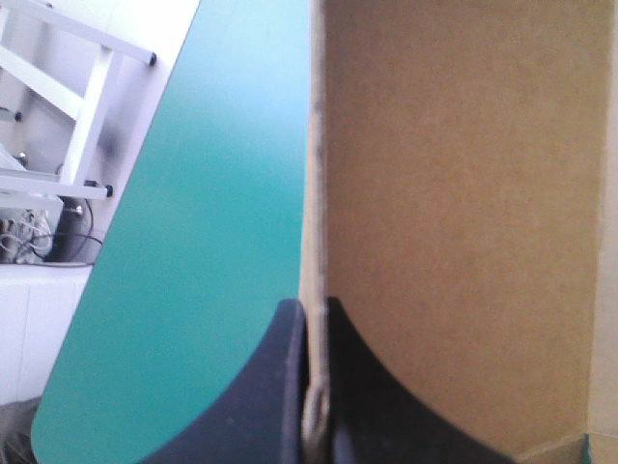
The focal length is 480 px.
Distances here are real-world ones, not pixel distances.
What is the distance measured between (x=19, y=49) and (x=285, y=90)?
102.90 inches

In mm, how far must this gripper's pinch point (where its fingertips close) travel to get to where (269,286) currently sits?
298

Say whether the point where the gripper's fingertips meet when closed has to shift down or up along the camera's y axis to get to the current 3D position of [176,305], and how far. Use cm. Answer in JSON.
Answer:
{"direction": "down", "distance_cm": 6.7}

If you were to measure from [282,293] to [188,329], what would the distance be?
123 millimetres

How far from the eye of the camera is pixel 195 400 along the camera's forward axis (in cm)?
45.4

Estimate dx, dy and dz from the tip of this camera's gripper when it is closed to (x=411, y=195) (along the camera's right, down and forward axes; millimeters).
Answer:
(36, -36, 51)

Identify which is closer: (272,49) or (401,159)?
(401,159)

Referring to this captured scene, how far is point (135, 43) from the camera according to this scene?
199.3 centimetres

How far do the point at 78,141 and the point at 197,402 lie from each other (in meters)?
1.726

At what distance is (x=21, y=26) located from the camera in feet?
8.171

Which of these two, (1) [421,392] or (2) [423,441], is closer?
(2) [423,441]

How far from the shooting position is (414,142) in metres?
0.171

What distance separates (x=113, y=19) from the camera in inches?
82.58

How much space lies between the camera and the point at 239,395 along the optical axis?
7.6 cm

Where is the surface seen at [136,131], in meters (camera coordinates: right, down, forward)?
(-0.689, -0.312, 1.961)

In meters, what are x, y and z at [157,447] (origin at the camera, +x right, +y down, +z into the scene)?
(-0.146, 0.237, 0.479)

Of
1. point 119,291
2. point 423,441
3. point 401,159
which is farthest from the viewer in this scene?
point 119,291

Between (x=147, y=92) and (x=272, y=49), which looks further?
(x=147, y=92)

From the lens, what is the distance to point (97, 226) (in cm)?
209.6

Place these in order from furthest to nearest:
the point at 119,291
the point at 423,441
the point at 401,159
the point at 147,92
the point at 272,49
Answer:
the point at 147,92, the point at 119,291, the point at 272,49, the point at 401,159, the point at 423,441

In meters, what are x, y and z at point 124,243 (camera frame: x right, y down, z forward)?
(-0.204, 0.039, 0.540)

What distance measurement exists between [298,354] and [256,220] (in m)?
0.343

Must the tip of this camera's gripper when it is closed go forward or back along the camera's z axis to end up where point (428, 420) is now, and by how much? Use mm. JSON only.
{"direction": "back", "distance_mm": 53}

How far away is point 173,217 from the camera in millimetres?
496

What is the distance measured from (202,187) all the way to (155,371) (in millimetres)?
196

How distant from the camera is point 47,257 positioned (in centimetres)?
211.1

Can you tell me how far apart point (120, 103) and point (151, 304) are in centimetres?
172.8
